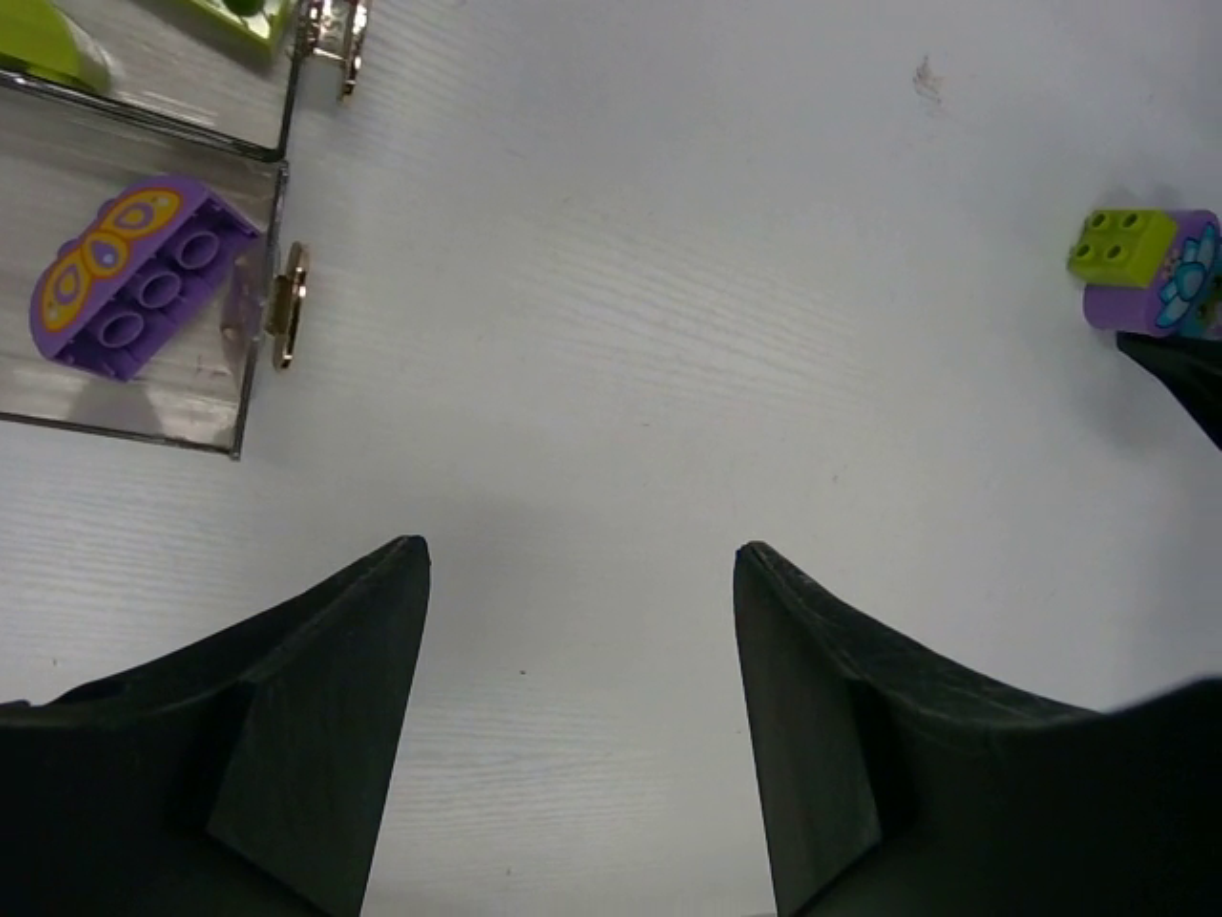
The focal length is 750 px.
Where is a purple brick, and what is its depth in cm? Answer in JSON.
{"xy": [138, 276], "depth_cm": 20.7}
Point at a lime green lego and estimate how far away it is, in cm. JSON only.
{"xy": [1121, 247], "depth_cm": 35.0}
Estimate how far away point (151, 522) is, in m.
0.253
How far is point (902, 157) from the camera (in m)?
0.319
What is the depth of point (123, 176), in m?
0.221
